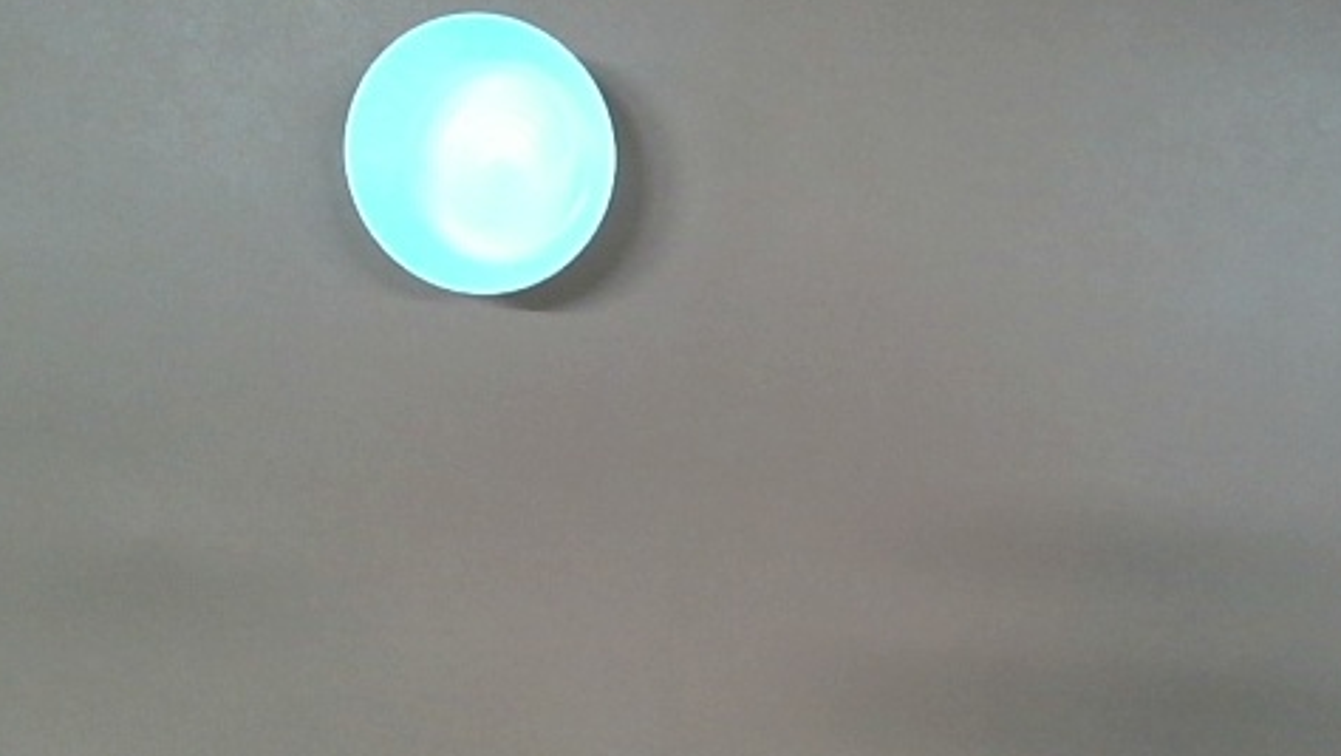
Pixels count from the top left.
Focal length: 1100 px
the blue bowl grasp width: 12 centimetres
